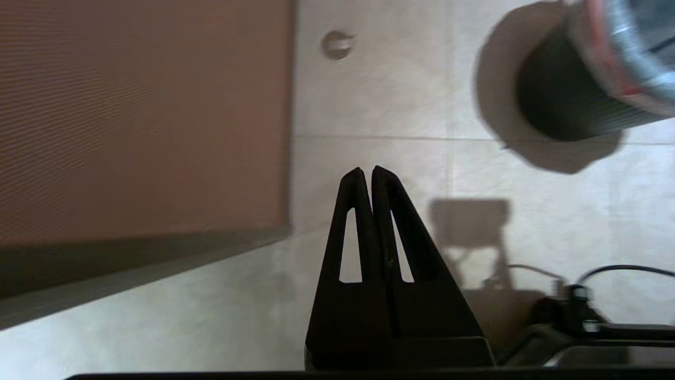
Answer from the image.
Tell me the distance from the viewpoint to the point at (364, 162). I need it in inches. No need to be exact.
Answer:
26 inches
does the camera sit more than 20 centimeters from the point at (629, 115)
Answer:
yes
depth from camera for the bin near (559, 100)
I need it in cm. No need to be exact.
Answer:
53 centimeters
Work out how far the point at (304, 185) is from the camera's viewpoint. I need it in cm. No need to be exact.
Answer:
67 centimeters
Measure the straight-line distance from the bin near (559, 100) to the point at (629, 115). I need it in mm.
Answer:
96 millimeters
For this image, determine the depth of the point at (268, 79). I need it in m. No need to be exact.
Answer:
0.51 meters
